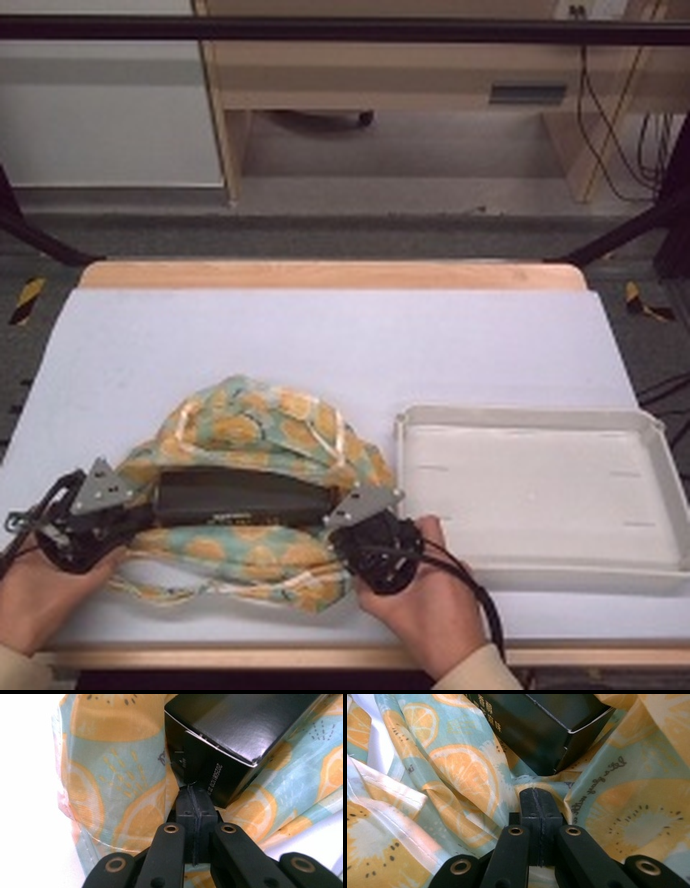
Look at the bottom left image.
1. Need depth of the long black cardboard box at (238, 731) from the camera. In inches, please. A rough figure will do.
Estimated at 4 inches.
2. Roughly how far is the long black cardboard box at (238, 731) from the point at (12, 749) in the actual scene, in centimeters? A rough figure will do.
Estimated: 19 centimeters.
